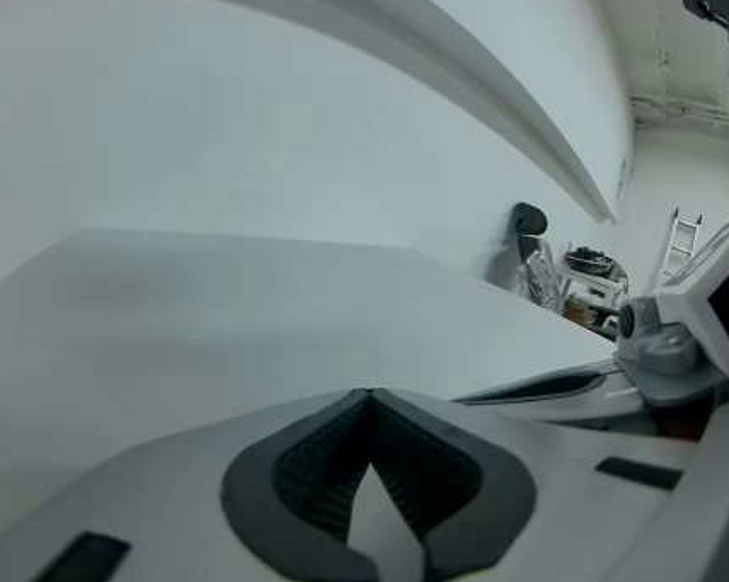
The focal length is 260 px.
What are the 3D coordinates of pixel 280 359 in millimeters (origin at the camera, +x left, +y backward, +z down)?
(87, -259, 73)

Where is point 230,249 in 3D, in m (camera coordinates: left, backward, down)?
(0.292, -0.518, -0.087)

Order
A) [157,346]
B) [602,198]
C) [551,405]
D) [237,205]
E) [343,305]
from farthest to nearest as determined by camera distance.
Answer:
[602,198] > [237,205] > [343,305] > [157,346] > [551,405]

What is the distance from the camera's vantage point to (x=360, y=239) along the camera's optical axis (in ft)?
2.78

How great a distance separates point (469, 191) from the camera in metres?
1.04

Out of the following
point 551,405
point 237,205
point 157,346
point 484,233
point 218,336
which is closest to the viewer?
point 551,405

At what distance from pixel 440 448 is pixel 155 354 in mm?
264

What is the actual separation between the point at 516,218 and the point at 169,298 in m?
1.60

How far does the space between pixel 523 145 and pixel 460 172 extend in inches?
22.15

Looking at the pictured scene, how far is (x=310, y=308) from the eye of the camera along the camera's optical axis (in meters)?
0.37

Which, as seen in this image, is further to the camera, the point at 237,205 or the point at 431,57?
the point at 431,57

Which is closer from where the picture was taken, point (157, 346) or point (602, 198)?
point (157, 346)

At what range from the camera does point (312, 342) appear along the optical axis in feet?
0.97

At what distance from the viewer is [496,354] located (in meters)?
0.35

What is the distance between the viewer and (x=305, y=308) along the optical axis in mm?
364

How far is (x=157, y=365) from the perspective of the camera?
7.82 inches

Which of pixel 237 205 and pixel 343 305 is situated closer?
pixel 343 305

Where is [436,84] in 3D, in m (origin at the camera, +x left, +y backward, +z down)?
(-0.264, -0.738, -0.743)

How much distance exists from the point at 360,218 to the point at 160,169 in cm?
58.1

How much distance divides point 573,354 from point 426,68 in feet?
3.14

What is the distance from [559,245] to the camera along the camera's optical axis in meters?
1.83

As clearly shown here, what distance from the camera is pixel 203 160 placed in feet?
1.69

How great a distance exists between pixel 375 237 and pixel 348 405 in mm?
816
